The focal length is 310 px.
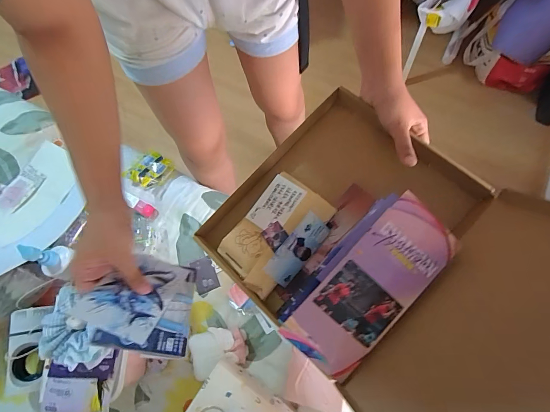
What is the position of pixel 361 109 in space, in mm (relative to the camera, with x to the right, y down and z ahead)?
(130, -146, 466)

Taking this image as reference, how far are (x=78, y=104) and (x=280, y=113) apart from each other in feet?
1.559

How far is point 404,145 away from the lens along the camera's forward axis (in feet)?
1.329

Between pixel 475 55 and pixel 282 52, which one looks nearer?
pixel 282 52

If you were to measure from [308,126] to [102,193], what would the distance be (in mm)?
301

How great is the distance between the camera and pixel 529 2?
109.1cm

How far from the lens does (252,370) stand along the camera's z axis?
2.246 ft

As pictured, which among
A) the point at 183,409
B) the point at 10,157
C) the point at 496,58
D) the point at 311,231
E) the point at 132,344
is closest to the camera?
the point at 132,344

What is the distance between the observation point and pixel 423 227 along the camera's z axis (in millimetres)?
339

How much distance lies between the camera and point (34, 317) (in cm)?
66.0

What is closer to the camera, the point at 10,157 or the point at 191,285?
the point at 191,285

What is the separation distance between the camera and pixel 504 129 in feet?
4.357

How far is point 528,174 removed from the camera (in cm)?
118.3

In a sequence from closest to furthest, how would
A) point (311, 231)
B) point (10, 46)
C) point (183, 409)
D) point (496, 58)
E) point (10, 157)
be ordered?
point (311, 231), point (183, 409), point (10, 157), point (496, 58), point (10, 46)

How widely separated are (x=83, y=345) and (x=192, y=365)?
0.244 m

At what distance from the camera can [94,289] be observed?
37.7 cm

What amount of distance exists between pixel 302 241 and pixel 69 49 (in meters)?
0.356

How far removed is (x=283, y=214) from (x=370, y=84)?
214 mm

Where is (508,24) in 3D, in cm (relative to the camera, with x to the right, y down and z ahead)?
(87.2, -67.8, 115.3)

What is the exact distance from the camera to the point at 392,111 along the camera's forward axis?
410 millimetres

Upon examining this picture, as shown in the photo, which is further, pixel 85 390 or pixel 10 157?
pixel 10 157

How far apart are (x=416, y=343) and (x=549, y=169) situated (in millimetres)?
1149

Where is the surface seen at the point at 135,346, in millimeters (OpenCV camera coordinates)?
(-152, 153, 336)
